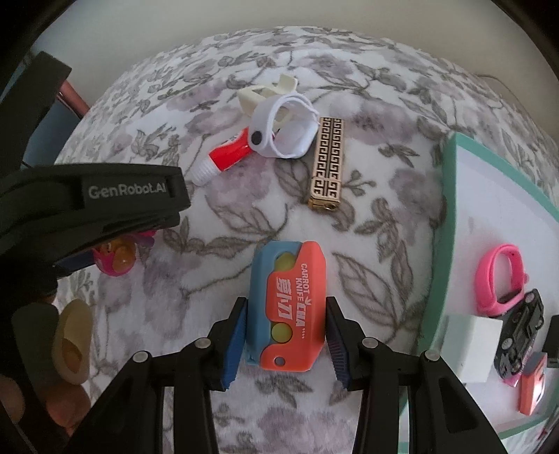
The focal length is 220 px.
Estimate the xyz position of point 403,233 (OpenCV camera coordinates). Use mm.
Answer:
(83, -9, 133)

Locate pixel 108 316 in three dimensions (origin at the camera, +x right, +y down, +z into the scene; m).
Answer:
(-0.171, 0.069, 0.151)

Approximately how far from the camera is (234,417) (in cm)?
11.5

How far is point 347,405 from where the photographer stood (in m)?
0.108

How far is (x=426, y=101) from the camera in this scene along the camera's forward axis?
15.9 cm

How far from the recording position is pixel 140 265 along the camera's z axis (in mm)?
158

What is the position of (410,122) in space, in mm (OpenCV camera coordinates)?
(113, -109, 143)

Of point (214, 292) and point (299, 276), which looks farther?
point (214, 292)

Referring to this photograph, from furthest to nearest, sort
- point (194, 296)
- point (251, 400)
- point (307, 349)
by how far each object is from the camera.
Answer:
1. point (194, 296)
2. point (251, 400)
3. point (307, 349)

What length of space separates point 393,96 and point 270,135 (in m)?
0.160

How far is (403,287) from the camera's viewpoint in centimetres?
12.4

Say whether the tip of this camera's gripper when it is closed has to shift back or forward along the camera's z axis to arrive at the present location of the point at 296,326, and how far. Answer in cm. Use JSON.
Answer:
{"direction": "back", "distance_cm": 3.1}

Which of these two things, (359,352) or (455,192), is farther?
(455,192)

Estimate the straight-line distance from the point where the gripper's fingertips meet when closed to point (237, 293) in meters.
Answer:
0.034

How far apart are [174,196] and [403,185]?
6.01 inches

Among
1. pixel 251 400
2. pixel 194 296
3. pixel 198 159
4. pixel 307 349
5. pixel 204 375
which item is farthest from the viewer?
pixel 198 159

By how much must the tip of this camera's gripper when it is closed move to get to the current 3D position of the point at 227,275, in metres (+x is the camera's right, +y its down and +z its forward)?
(-0.039, -0.016, 0.015)

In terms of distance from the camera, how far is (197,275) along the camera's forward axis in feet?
0.486

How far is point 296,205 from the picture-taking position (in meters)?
0.150

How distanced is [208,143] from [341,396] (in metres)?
0.237

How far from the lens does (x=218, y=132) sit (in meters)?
0.184

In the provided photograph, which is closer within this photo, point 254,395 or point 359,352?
point 359,352

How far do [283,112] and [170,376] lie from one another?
0.205m

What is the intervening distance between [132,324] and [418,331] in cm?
22.4

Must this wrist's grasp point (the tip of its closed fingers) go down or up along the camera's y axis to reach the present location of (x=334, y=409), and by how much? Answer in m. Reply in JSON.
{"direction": "down", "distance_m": 0.071}

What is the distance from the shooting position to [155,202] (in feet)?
0.219

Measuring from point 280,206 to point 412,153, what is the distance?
0.401 ft
